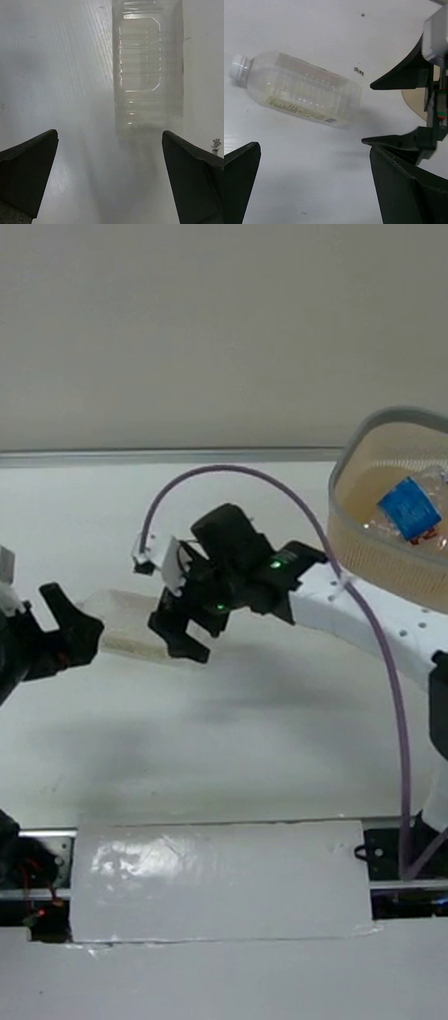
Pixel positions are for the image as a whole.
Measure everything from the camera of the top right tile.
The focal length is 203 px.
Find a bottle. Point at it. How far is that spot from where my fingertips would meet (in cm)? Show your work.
Where the fingertips would meet: pixel (314, 148), depth ≈ 14.9 cm
Bottle: pixel (299, 90), depth ≈ 33.7 cm
Forward = object depth − fingertip depth = 33.7 − 14.9 = 18.8 cm
Right of the fingertips ≈ -3.2 cm
Down from the fingertips ≈ -7.5 cm
Straight-line distance = √(forward² + right² + down²) = √(18.8² + (-3.2)² + (-7.5)²) = 20.5 cm
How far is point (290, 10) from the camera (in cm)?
43.5
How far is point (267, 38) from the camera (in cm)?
40.0
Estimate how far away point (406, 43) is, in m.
0.587
